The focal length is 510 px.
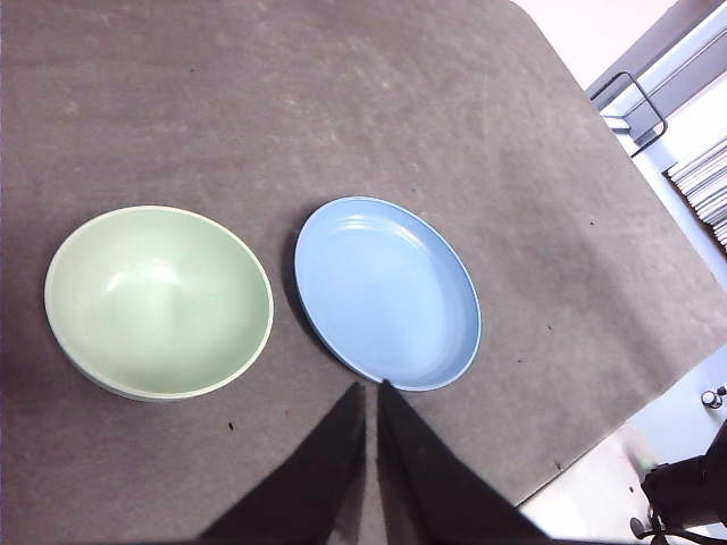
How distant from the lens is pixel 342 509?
0.284 ft

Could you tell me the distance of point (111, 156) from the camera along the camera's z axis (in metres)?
0.422

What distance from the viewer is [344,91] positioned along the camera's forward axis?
0.629 m

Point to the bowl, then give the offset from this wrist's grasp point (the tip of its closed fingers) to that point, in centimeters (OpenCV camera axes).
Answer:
(157,302), offset (-15.6, -0.8, 25.1)

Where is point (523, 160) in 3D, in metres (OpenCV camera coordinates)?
(0.225, -0.168, 0.771)

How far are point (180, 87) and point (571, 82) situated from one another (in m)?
0.816

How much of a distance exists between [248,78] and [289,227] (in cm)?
18.8

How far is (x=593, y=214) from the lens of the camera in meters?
0.799

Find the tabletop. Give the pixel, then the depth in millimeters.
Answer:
(342,102), 614 millimeters

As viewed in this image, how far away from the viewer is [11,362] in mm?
317

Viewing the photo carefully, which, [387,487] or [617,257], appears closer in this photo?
[387,487]

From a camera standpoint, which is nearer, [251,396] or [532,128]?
[251,396]

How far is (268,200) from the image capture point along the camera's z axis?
481 millimetres

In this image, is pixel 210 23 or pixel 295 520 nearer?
pixel 295 520

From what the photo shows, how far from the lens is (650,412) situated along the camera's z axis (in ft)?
2.035

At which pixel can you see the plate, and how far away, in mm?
(386, 291), 492 mm

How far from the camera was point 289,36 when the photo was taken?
0.626 meters

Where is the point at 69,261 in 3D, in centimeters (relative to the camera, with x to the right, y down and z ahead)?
(-18.7, -0.7, 32.0)

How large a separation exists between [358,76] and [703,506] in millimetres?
598

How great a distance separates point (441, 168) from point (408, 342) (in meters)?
0.272
